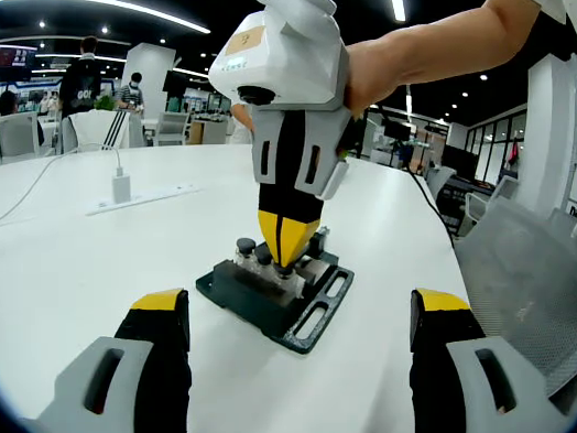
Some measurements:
The surface at 420,288 has a depth from the camera of 288 mm.
The surface at 422,54 lies at roughly 127 mm from the camera.
The distance from the camera to the surface at 415,271 is 331 mm.
The surface at 219,371 appears at a camera distance of 146 mm.
Of the surface at 412,256 and the surface at 348,212, the camera is farther from the surface at 348,212.
